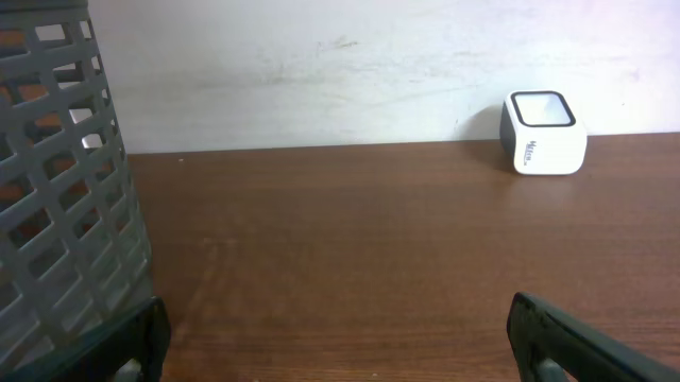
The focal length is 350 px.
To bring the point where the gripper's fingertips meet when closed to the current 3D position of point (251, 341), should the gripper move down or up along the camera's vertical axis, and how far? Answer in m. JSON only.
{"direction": "down", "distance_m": 0.092}

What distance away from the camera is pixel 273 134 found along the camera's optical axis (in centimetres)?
64.2

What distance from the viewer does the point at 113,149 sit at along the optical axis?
261 millimetres

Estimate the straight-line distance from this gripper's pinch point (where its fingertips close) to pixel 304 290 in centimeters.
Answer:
25.0

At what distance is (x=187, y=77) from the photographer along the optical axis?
23.74 inches

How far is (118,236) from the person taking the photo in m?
0.27

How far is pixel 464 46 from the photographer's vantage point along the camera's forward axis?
0.54 meters

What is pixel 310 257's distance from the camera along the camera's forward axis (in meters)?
0.38

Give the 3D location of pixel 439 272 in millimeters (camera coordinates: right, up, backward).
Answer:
(97, -80, -342)

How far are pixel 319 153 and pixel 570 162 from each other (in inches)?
15.07

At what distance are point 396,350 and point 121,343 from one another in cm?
23.3

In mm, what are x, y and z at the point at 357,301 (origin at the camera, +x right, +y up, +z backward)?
(14, -101, -317)

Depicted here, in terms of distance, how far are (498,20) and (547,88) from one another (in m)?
0.14

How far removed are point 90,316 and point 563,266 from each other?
40.8 centimetres

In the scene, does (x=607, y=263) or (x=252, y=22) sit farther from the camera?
(x=252, y=22)

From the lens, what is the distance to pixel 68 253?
0.722 ft

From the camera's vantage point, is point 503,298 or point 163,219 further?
point 163,219

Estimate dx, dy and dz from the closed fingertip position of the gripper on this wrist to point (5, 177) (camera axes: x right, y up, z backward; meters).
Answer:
(-0.173, 0.041, -0.082)

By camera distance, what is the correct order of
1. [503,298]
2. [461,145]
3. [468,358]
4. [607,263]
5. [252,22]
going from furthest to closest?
[461,145] → [252,22] → [607,263] → [503,298] → [468,358]

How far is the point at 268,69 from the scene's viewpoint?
585 mm

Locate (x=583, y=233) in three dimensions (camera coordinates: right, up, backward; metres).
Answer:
(0.266, -0.046, -0.376)

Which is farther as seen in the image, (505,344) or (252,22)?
(252,22)

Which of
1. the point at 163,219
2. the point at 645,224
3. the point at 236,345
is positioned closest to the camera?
the point at 236,345

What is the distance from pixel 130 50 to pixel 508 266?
2.182ft

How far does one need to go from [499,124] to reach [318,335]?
1.603 feet

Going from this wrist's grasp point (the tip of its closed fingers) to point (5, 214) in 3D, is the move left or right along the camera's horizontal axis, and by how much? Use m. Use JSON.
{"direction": "left", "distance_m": 0.174}

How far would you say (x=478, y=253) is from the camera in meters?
0.36
